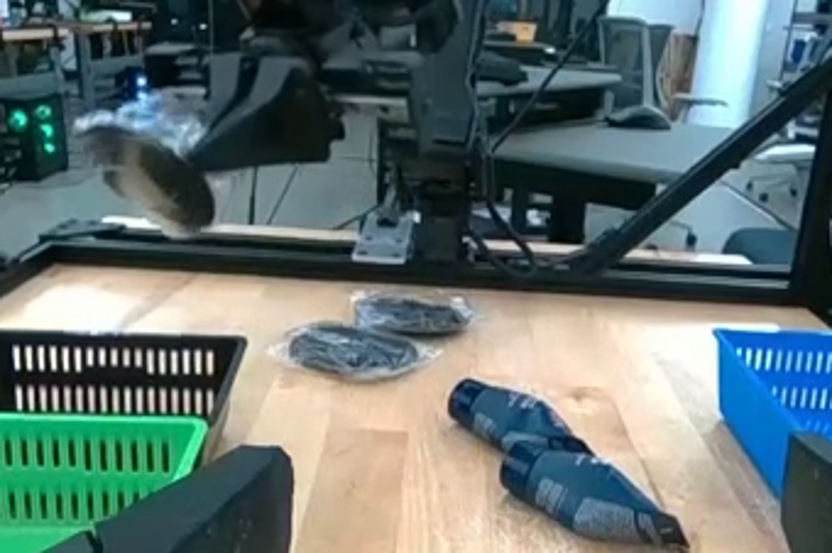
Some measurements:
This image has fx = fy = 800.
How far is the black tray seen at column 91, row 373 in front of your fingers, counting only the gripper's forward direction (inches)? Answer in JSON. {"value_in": 12.7}
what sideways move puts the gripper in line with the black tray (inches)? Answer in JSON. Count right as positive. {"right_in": -8.9}
